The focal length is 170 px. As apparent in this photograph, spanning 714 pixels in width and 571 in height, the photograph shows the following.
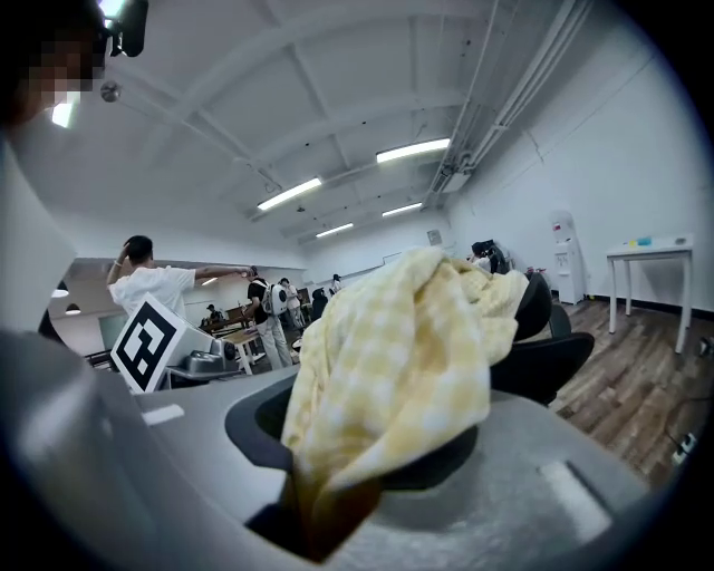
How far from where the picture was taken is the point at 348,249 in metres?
5.02

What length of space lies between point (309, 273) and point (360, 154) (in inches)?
140.73

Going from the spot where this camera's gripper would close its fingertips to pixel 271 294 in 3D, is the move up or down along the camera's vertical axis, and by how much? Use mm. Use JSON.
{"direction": "down", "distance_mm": 119}

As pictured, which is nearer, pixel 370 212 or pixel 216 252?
pixel 216 252

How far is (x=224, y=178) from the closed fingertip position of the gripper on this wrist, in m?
3.81

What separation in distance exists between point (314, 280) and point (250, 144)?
3851mm

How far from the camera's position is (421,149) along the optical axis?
6.861 ft

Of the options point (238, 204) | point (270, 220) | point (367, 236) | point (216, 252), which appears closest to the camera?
point (216, 252)

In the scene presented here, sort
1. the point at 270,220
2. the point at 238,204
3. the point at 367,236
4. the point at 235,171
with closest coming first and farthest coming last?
1. the point at 235,171
2. the point at 238,204
3. the point at 270,220
4. the point at 367,236

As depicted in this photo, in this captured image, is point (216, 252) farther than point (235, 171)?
Yes

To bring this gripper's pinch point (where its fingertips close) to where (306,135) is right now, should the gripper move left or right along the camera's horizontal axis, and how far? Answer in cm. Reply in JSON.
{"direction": "left", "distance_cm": 75.6}

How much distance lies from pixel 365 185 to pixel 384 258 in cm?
206.4

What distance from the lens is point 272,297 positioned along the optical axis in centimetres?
206.7

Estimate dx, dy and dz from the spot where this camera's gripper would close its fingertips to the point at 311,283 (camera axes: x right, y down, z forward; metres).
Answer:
(-1.298, 0.010, 5.050)

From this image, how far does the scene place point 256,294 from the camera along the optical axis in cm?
206.2

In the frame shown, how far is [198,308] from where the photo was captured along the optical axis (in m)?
5.05

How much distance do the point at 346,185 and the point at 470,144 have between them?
2.80 m

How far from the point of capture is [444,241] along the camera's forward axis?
15.674 ft

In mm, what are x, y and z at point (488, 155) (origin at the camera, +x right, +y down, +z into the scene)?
(2655, -2497, 2315)

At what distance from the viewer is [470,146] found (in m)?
2.37

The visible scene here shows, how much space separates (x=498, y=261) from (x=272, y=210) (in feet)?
15.45

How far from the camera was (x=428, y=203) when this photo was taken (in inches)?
183.11

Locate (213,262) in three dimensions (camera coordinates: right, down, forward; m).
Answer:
(-2.652, -0.363, 2.641)

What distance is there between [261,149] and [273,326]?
2.85m

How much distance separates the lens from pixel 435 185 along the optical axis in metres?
3.72

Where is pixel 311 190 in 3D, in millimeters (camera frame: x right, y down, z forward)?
(-943, -2072, 3469)
